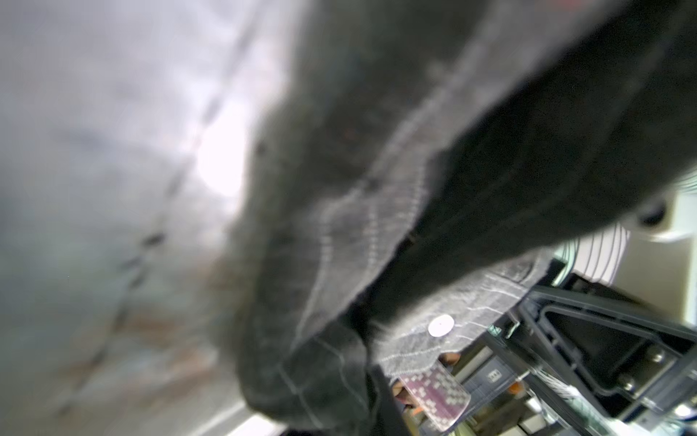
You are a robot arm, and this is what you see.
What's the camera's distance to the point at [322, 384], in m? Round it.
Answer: 0.07 meters
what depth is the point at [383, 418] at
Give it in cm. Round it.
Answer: 6 centimeters
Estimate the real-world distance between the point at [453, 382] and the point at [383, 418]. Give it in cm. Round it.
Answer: 22 centimeters
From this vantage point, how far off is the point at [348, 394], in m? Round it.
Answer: 0.07 meters
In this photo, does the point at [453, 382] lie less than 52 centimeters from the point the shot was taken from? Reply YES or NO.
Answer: YES
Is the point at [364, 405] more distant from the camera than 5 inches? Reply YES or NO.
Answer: NO
